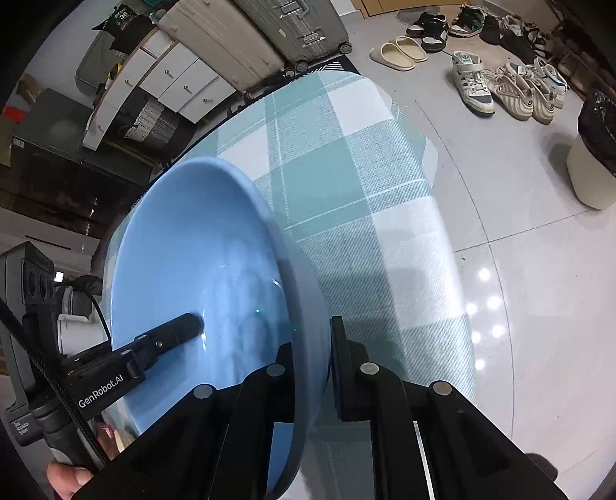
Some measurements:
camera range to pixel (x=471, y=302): 48 centimetres.
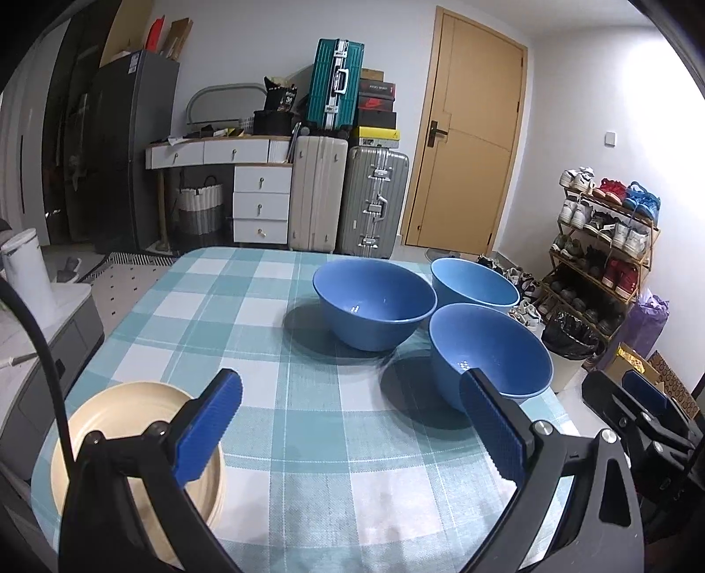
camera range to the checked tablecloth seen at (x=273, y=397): 28 centimetres.
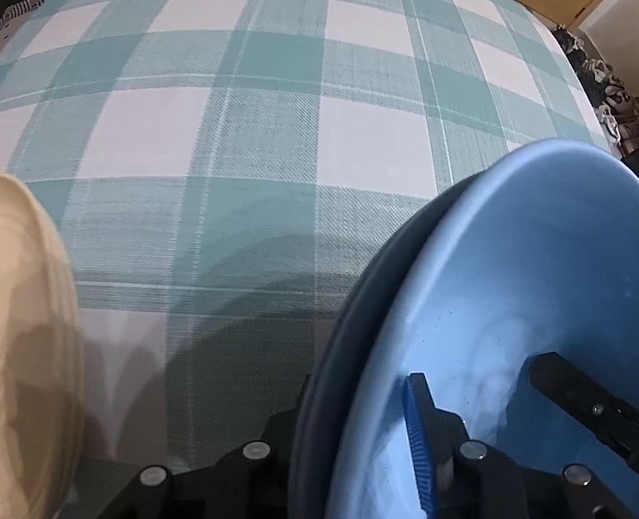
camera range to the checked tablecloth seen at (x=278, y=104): 21 centimetres.
